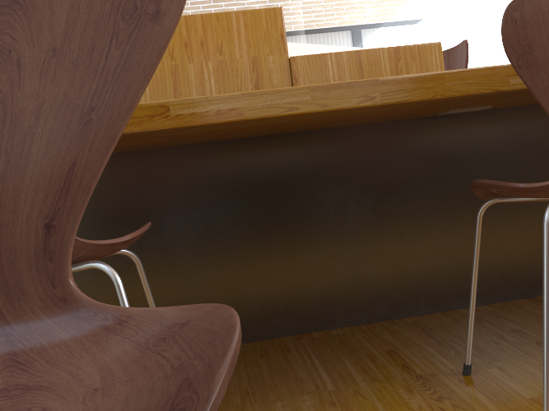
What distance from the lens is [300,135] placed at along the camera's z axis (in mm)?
2003

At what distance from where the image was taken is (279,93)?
127 cm

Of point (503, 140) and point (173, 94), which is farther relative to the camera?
point (173, 94)

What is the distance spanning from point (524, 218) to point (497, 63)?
4982 millimetres

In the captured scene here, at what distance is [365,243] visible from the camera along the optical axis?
2032 millimetres

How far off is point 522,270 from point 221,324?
187 cm

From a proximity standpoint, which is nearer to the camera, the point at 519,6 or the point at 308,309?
the point at 519,6

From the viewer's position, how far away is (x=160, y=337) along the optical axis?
43cm

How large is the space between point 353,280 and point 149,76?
1592mm

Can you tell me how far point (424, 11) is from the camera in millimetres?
6825

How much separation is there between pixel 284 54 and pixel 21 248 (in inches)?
71.5

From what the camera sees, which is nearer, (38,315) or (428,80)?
(38,315)

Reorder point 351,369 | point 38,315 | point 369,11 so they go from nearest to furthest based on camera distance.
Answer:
point 38,315, point 351,369, point 369,11

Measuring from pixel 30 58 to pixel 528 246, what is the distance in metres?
1.82

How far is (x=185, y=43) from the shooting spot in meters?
2.20

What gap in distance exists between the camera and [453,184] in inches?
80.6

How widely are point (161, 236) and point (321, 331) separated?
51 cm

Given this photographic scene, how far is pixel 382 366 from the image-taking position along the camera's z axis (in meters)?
1.63

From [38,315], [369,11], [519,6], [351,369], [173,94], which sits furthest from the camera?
[369,11]

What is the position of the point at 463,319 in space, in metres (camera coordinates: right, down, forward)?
(0.51, 0.31, 1.95)

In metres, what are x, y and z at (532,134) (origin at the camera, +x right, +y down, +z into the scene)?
(0.75, -0.21, 2.06)

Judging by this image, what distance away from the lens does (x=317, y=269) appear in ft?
6.64

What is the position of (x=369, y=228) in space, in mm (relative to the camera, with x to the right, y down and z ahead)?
(265, 63, 2033)
